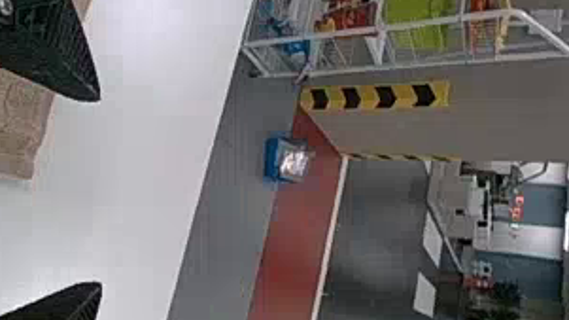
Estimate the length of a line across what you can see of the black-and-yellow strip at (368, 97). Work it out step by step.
Real size ≈ 79.3 cm
Endpoints: (301, 100), (448, 94)
Size in pixels = √((448 − 301)² + (100 − 94)²) = 147 px
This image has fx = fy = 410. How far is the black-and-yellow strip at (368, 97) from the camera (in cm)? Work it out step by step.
Depth = focal length × real size / size in pixels = 410 × 79.3 / 147 = 221.2 cm
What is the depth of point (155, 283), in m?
0.412
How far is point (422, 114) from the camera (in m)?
2.184
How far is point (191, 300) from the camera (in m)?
1.722
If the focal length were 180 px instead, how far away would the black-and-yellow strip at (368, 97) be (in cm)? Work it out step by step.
Depth = focal length × real size / size in pixels = 180 × 79.3 / 147 = 97.1 cm
